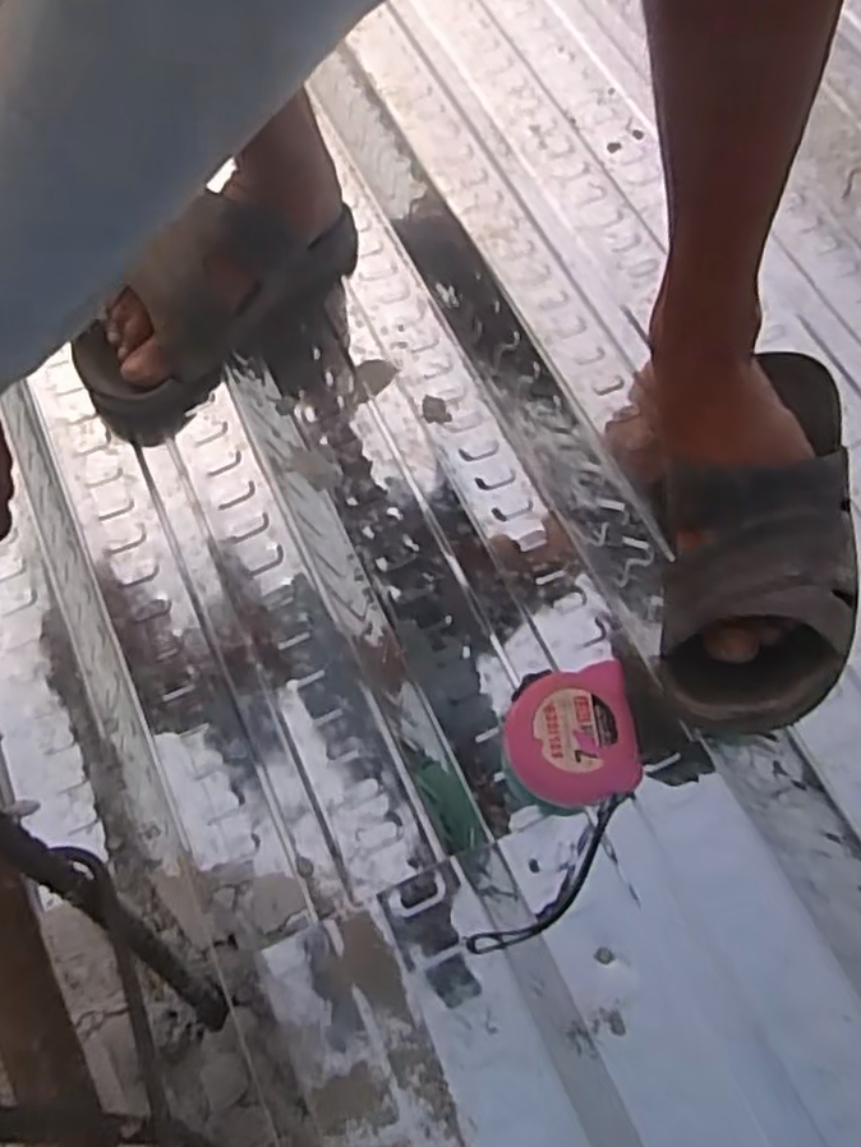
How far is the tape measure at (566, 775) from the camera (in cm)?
49.7
